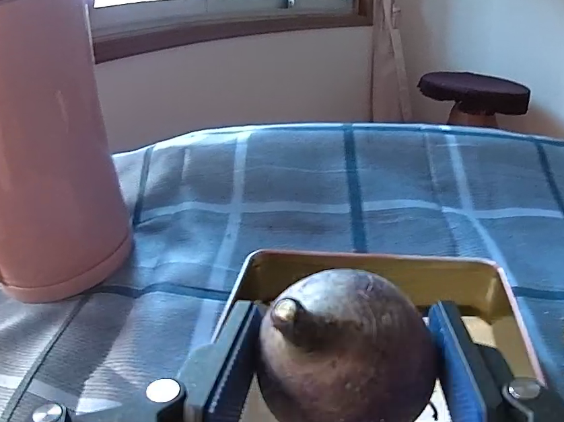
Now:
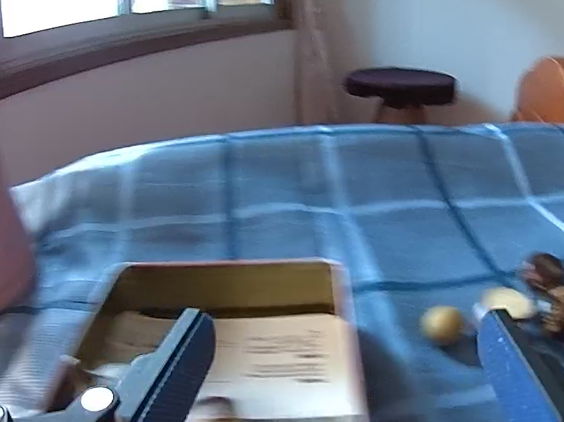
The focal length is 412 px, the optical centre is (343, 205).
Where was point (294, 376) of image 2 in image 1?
hidden
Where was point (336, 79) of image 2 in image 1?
[410, 79]
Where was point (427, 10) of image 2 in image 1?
[503, 17]
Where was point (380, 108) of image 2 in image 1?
[453, 112]
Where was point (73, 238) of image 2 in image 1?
[175, 217]
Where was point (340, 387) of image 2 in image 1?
hidden
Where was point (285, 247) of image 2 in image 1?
[417, 245]
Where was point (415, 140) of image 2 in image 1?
[532, 147]
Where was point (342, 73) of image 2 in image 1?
[417, 74]
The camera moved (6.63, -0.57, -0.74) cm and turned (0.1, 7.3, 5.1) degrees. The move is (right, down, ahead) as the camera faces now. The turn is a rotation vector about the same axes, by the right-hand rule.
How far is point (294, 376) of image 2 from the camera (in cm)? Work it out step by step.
In image 1: hidden, so can't triangulate
Estimated depth ≈ 22.0 cm
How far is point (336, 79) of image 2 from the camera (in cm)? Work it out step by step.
In image 1: (410, 79)
Lens distortion: too large to triangulate
Estimated depth ≈ 258.1 cm
